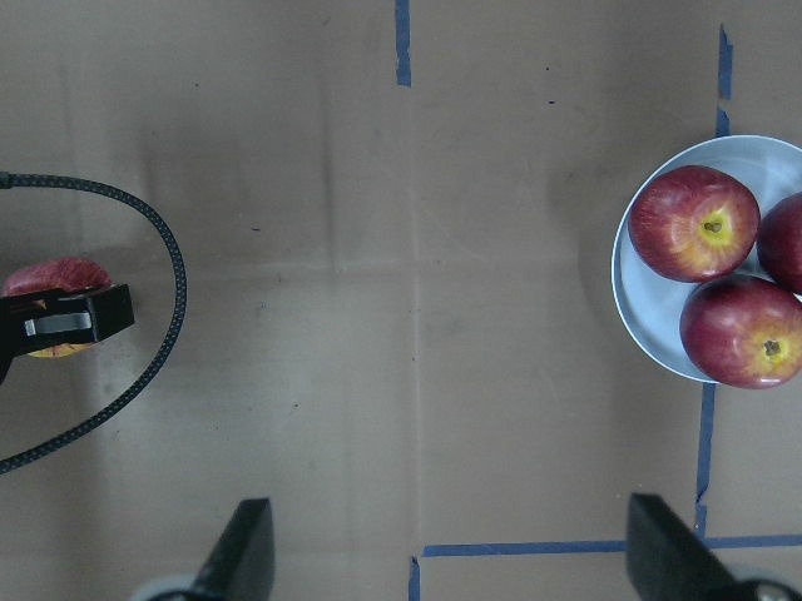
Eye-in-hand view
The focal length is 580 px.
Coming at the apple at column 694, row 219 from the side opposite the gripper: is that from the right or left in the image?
Right.
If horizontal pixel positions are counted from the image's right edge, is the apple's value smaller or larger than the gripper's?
Smaller.
